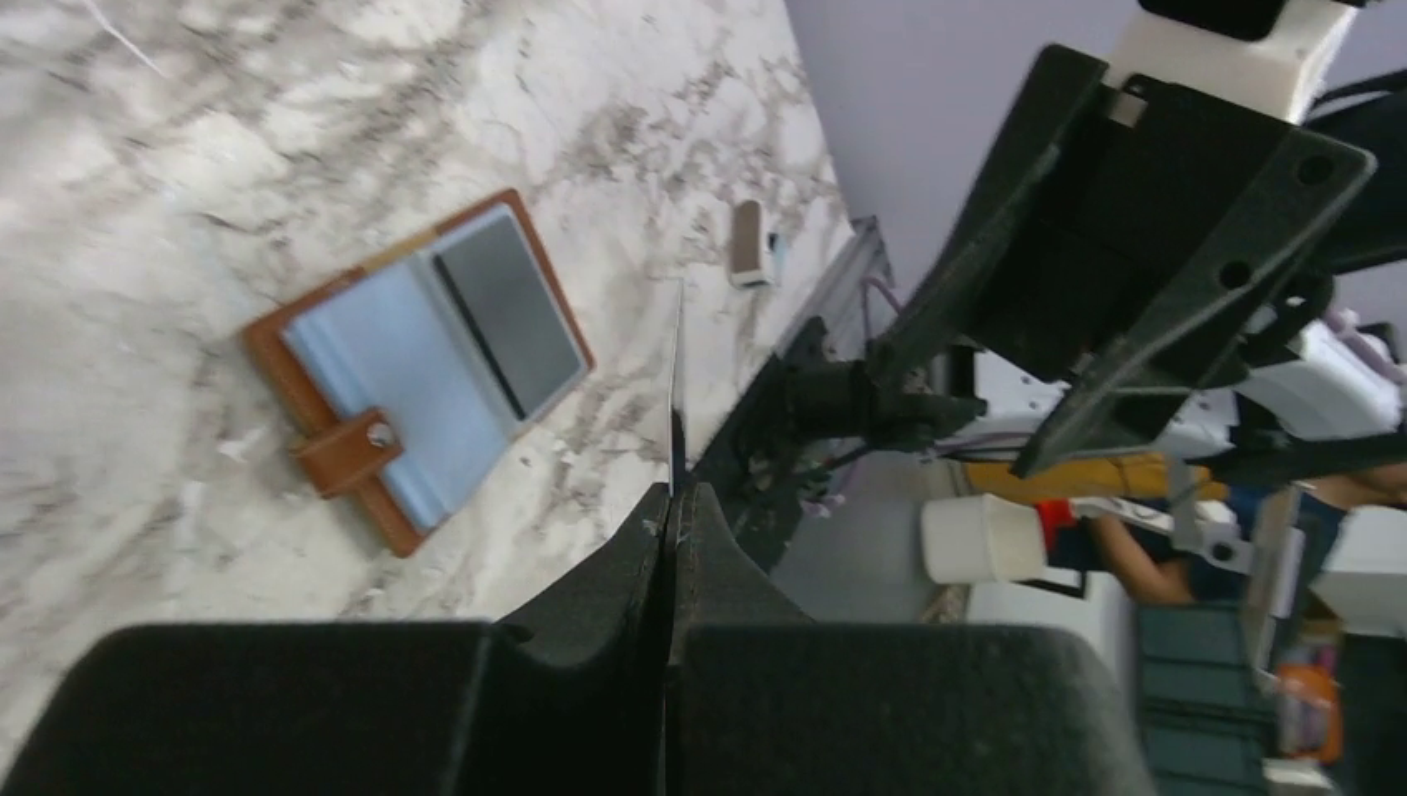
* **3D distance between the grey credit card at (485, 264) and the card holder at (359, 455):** 0.112m
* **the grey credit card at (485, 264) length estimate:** 0.090m
